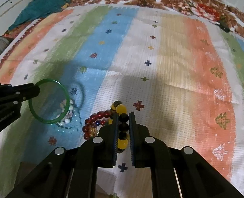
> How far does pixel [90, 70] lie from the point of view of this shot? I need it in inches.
approx. 10.8 inches
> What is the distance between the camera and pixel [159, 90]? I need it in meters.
approx. 0.238 meters
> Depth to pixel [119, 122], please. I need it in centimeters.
approx. 11.8 centimeters
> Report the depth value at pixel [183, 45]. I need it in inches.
approx. 12.0 inches
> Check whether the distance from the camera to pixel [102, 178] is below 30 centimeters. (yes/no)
yes
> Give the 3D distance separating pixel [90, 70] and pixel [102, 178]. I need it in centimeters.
approx. 22.6 centimeters
